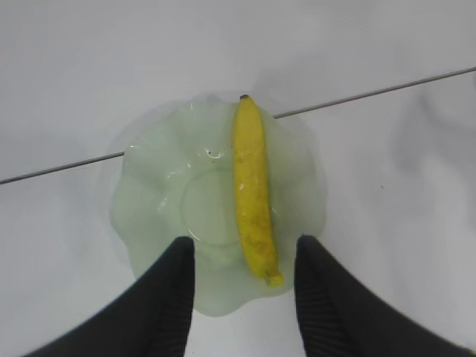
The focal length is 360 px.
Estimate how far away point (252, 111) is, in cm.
39.2
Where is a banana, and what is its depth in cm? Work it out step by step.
Pixel: (253, 193)
Edge pixels: (240, 97), (263, 279)
Apparent span = √((263 - 240)² + (279 - 97)²) = 183 px
Actual span ≈ 19.1 cm
Distance from the camera = focal length × actual span / apparent span = 360 × 19.1 / 183 = 37.6 cm
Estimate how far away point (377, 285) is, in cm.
40.3
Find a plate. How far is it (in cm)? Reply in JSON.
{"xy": [149, 215], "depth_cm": 39.4}
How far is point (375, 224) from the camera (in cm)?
42.2
